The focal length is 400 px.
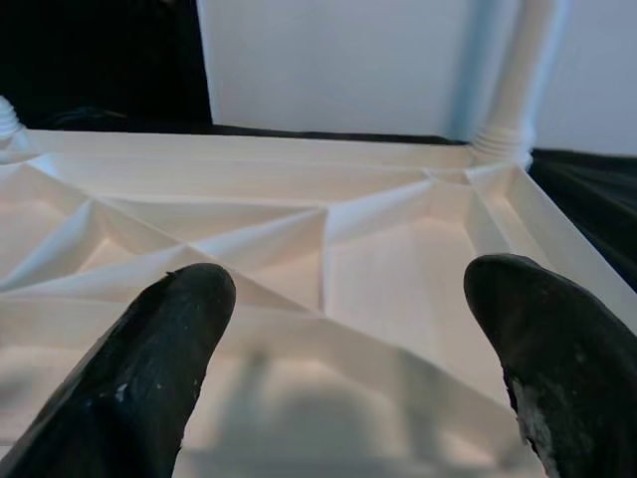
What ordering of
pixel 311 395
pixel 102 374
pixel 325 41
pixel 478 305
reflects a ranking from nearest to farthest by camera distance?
1. pixel 102 374
2. pixel 478 305
3. pixel 311 395
4. pixel 325 41

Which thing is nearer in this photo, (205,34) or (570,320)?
(570,320)

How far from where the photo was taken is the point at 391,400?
0.592ft

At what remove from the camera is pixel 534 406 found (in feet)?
0.24

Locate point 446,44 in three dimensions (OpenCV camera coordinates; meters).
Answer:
(0.131, -0.195, 0.411)

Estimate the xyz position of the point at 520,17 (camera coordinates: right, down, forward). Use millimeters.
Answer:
(193, -208, 384)

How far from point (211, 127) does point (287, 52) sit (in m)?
0.13

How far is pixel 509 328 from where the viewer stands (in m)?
0.08

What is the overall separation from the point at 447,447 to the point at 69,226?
0.25 meters

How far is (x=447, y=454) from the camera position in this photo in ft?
0.52

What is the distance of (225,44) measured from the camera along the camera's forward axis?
0.46 meters

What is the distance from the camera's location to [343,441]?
0.538 ft

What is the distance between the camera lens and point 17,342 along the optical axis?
0.644 feet

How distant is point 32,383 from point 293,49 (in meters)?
0.40

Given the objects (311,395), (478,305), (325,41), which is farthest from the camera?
(325,41)

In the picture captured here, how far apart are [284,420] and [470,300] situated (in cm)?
10.7

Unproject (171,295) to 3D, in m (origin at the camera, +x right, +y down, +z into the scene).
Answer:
(-0.029, 0.012, 0.079)

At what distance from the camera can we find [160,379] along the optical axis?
0.07 meters

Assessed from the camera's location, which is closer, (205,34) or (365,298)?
(365,298)

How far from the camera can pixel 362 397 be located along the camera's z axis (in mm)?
182

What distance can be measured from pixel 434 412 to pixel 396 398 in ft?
0.06

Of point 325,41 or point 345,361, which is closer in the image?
point 345,361

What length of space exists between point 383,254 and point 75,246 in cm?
19.9
